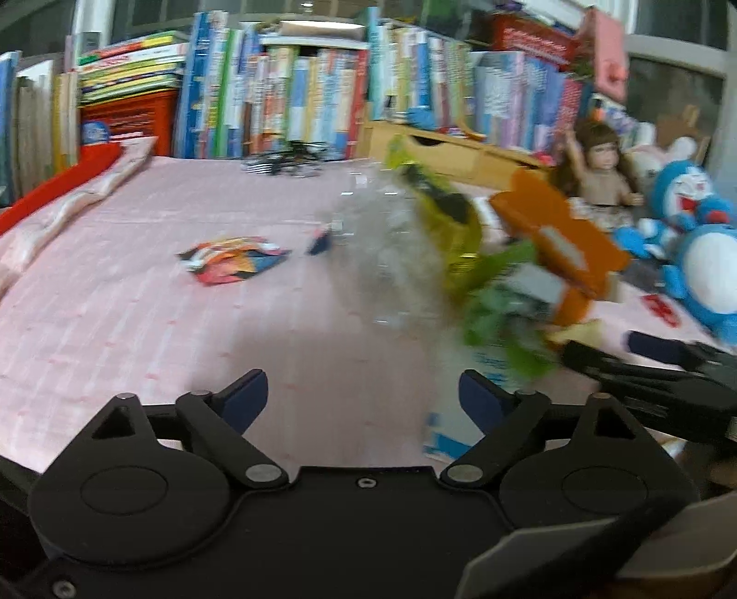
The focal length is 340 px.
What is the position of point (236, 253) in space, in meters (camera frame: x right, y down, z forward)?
(-0.106, -0.030, 0.266)

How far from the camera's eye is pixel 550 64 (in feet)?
1.887

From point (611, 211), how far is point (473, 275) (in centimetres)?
58.5

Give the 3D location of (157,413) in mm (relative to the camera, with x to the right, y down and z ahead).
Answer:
(-59, 35, 80)

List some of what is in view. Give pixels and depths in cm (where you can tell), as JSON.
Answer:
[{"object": "small dark scrap", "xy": [319, 239], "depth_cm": 33.0}, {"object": "folded pink-and-red cloth", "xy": [69, 197]}, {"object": "colourful wrapper", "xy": [234, 257], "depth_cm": 26.3}]

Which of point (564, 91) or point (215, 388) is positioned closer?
point (215, 388)

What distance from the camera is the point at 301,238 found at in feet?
1.132

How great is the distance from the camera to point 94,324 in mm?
197

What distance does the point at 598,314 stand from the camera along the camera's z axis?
0.321 m

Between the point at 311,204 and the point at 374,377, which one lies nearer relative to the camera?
the point at 374,377

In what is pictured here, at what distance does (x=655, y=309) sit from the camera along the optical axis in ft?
1.172

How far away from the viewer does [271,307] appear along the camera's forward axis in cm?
25.1

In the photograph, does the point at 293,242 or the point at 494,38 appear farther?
the point at 494,38

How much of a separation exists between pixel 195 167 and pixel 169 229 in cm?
24.6

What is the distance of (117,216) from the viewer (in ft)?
1.082

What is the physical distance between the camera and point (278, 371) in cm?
20.3

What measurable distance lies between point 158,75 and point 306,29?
28.8 cm

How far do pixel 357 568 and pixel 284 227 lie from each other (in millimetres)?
351
